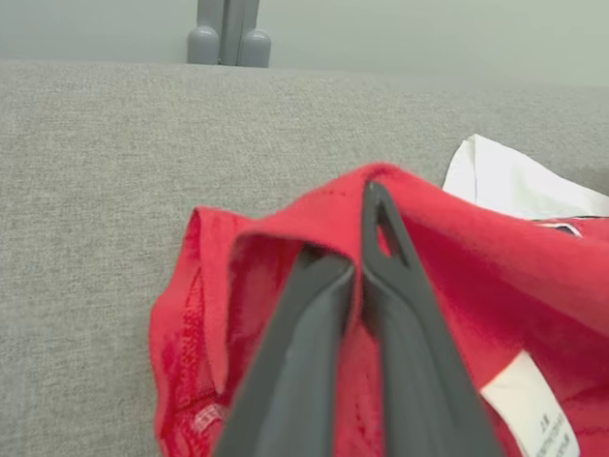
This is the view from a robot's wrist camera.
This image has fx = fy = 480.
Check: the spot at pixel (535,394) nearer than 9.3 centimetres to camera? No
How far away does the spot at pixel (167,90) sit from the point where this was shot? 30.1 centimetres or so.
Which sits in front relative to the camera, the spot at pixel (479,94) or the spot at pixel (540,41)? It looks like the spot at pixel (479,94) is nearer.
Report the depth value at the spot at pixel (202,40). Maybe 60.4 centimetres.
